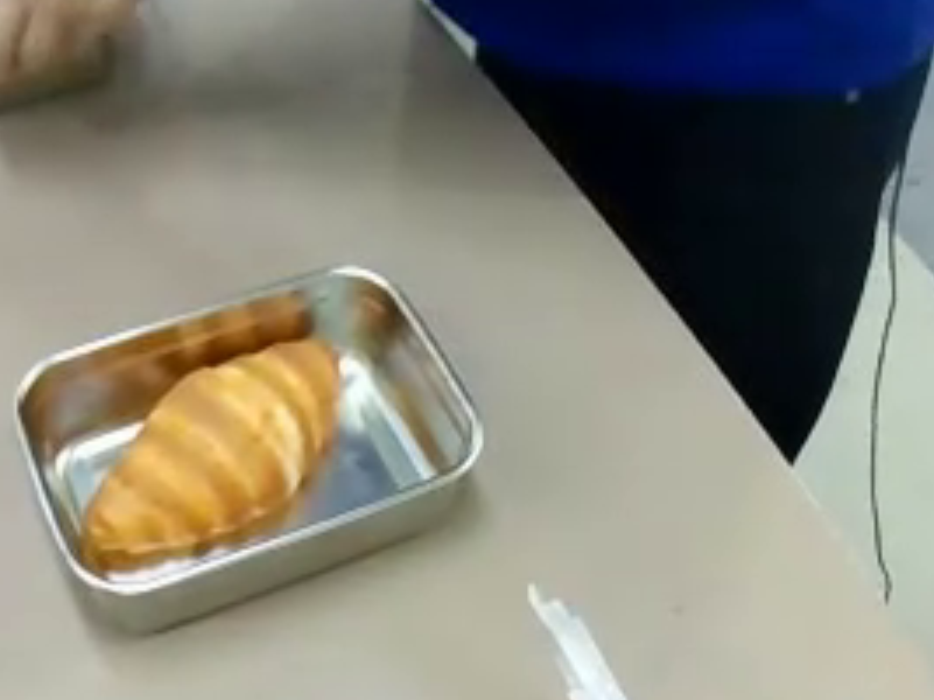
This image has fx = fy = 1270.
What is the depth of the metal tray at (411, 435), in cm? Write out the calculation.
Physical span ≈ 19.2 cm
Opposite edges: (47, 515), (448, 368)
Span in pixels = √((448 - 47)² + (515 - 368)²) = 427 px
Distance = focal length × physical span / span in pixels = 1270 × 19.2 / 427 = 57.1 cm
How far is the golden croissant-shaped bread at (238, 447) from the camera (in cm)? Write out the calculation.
Physical span ≈ 11.0 cm
Opposite edges: (99, 492), (333, 417)
Span in pixels = √((333 - 99)² + (492 - 417)²) = 246 px
Distance = focal length × physical span / span in pixels = 1270 × 11.0 / 246 = 56.8 cm
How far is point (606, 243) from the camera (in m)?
0.67
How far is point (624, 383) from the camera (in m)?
0.62
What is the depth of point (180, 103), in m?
0.73
